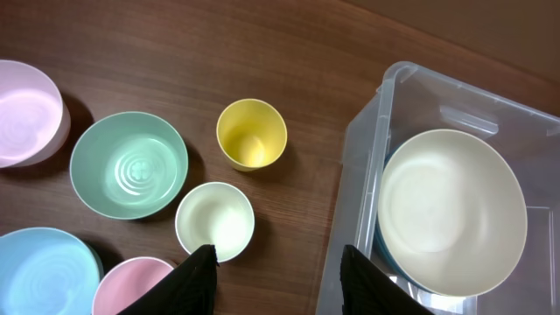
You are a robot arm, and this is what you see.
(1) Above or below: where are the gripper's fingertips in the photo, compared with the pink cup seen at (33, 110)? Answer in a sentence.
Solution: In the photo, the gripper's fingertips are below the pink cup seen at (33, 110).
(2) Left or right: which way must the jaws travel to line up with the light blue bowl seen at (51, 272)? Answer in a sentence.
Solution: The side of the gripper that the light blue bowl seen at (51, 272) is on is the left.
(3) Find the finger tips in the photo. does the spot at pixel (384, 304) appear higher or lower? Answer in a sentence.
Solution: The spot at pixel (384, 304) is lower in the photo.
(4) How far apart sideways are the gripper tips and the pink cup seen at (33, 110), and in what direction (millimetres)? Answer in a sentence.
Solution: The lateral move that lines the hand up with the pink cup seen at (33, 110) is 303 mm to the left.
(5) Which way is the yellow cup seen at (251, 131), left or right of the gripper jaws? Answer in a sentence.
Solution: In the photo, the yellow cup seen at (251, 131) is found to the left of the gripper.
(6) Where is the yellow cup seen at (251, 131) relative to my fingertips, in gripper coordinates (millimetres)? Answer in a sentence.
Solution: The fingertips will meet the yellow cup seen at (251, 131) after a gripper-frame move of 40 mm to the left, 64 mm down and 288 mm forward.
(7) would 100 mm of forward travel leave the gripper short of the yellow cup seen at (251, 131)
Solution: Yes
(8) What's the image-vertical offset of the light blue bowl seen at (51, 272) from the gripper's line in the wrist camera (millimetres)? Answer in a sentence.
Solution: Measured in the wrist cam image, the light blue bowl seen at (51, 272)'s vertical distance from the end effector's aim line is 177 mm down.
